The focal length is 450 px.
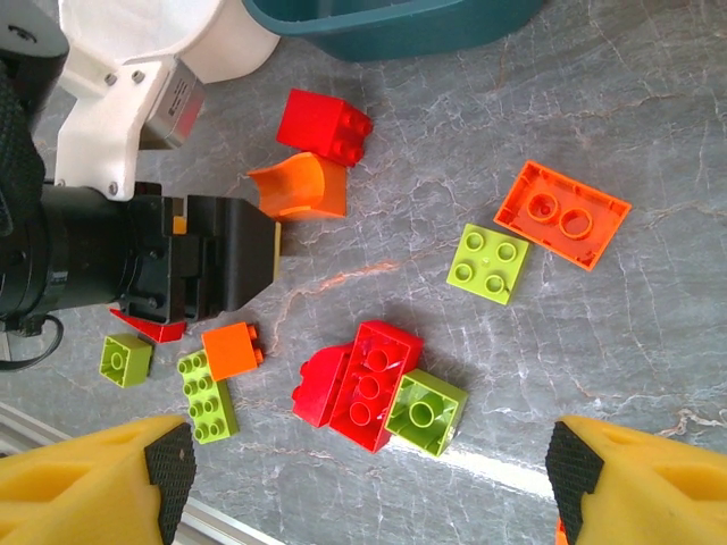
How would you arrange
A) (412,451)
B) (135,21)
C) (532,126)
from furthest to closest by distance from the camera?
(135,21) → (412,451) → (532,126)

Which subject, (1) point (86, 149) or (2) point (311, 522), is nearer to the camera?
(1) point (86, 149)

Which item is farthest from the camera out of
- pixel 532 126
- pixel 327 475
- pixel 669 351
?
pixel 327 475

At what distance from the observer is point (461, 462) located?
0.777 ft

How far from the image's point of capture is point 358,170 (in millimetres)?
268

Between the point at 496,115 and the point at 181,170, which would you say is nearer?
the point at 496,115

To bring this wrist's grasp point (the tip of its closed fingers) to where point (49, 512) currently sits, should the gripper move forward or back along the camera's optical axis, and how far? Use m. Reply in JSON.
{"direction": "back", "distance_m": 0.037}

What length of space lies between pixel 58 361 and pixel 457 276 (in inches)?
15.69

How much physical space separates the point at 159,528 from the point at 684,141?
0.234 m

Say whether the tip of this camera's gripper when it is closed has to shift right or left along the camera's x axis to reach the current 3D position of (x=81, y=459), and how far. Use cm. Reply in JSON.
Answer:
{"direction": "left", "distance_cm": 4.6}

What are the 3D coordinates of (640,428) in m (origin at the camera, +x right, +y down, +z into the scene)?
(0.123, 0.072, 0.199)

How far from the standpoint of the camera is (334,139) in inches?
9.53

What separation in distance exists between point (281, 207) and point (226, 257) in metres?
0.067

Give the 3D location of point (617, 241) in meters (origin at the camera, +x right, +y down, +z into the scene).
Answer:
(0.115, -0.013, 0.204)

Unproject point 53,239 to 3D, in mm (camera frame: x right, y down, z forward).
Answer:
(-122, -12, 171)

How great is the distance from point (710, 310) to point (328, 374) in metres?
0.180

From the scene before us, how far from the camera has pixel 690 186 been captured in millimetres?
192

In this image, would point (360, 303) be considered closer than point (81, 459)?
No

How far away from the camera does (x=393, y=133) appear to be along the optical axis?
0.258 metres

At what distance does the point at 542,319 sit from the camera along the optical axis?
0.219m

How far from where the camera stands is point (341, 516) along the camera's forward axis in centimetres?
27.1

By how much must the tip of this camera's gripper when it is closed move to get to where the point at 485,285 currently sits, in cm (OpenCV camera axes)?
(5.5, -2.7, 11.7)

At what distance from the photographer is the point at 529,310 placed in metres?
0.222

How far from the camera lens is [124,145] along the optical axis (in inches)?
7.57

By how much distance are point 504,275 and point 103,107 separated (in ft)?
0.664

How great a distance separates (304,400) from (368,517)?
3.31 inches

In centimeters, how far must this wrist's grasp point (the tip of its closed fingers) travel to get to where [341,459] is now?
19.7
